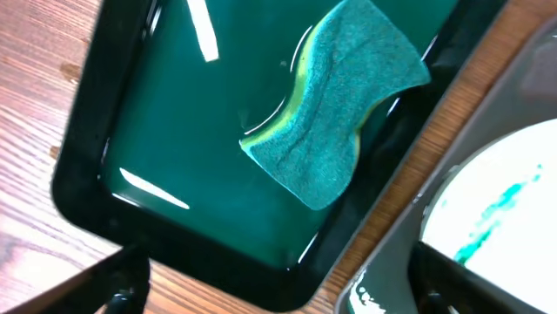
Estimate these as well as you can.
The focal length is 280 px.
**Question:** depth of the surface at x=502, y=242
(in m)
**Answer:** approx. 0.215 m

**Question:** From where this photo was taken, how far away is the surface at x=166, y=148? (in m)
**Answer:** approx. 0.207 m

**Question:** In this picture, how far from the camera is the surface at x=184, y=14? (in m)
**Answer:** approx. 0.182 m

**Question:** Determine the distance from the surface at x=184, y=14 to the surface at x=419, y=170. (in m)
**Answer:** approx. 0.195 m

**Question:** Which is nearer to the camera, would you say: the surface at x=176, y=127 or the surface at x=83, y=92?
**Answer:** the surface at x=83, y=92

